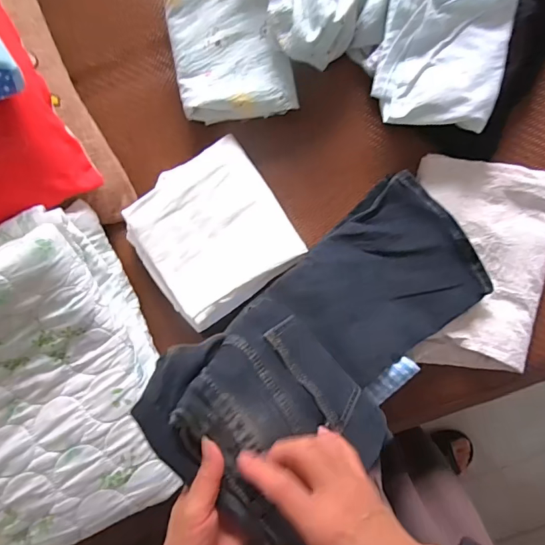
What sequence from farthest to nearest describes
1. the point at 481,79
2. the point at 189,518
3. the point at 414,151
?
the point at 414,151
the point at 481,79
the point at 189,518

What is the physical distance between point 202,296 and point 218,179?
0.604ft

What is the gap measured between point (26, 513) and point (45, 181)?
1.484ft

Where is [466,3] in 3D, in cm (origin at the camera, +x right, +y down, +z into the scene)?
(26.1, -36.1, 57.6)

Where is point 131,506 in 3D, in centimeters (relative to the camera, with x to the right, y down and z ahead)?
(-19.2, 32.1, 62.8)

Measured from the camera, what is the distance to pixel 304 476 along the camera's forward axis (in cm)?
35.3

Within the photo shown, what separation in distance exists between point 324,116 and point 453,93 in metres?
0.191

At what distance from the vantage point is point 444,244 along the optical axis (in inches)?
25.49

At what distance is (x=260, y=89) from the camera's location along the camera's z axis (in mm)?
657

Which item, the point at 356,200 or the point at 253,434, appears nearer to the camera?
the point at 253,434

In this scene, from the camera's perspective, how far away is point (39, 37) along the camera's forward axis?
2.225ft

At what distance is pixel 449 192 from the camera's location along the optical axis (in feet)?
2.213

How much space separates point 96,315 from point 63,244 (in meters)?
0.104

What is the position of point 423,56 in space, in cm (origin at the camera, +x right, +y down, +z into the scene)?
(21.3, -30.6, 61.2)

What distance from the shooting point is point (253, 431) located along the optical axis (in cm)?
38.7

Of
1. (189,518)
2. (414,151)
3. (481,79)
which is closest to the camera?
(189,518)

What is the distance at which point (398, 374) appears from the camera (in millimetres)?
612

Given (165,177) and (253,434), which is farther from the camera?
(165,177)

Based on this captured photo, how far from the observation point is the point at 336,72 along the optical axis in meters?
0.680

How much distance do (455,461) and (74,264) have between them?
3.194 ft

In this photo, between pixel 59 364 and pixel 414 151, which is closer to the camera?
pixel 59 364

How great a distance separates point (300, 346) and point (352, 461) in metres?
0.121

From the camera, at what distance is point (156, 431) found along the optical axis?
1.190 ft
